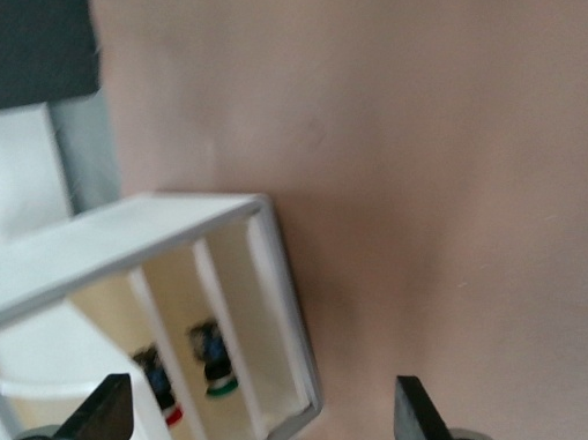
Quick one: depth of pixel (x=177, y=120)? About 593 millimetres from the camera.
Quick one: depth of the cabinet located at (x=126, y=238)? About 439 millimetres from the camera.
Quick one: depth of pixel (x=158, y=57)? About 575 millimetres from the camera.
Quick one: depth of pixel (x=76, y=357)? About 294 millimetres from the camera.
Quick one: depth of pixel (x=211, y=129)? About 531 millimetres from the camera.
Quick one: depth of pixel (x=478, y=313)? About 322 millimetres from the camera.
